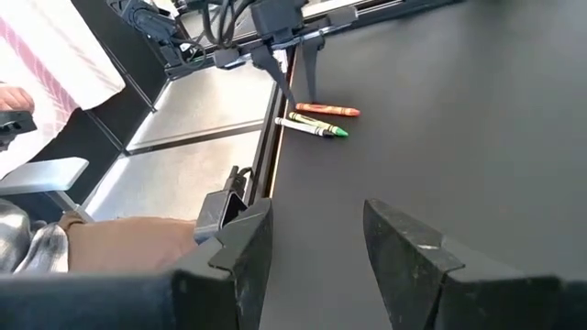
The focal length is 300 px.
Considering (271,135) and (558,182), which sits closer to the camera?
(558,182)

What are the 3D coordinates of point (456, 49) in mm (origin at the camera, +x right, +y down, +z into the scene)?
(215, -150, 388)

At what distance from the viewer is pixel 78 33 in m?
1.62

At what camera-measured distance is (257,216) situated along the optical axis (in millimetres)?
89

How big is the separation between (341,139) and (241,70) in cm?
237.2

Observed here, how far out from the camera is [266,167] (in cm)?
33.9

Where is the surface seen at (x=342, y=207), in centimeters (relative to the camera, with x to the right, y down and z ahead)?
(4.6, 4.0, 27.2)

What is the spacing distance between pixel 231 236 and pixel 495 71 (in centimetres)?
37.6

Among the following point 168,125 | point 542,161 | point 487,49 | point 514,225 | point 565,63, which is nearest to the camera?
point 514,225

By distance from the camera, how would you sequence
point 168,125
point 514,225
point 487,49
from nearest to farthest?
1. point 514,225
2. point 487,49
3. point 168,125

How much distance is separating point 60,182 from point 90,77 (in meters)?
1.17

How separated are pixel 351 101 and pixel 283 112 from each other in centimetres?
9.5

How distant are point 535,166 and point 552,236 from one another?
0.07 m

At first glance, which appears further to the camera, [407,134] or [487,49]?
[487,49]

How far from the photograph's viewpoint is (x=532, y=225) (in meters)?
0.21

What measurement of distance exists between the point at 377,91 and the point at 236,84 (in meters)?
2.14

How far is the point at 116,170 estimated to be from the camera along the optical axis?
2053 millimetres

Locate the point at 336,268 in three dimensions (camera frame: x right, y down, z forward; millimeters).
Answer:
(34, 82, 235)

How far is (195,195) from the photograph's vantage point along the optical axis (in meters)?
1.60

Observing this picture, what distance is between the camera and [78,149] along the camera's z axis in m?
1.80

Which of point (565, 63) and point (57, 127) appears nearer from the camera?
point (565, 63)

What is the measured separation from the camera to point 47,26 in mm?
1486

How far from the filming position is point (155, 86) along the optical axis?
253.8cm
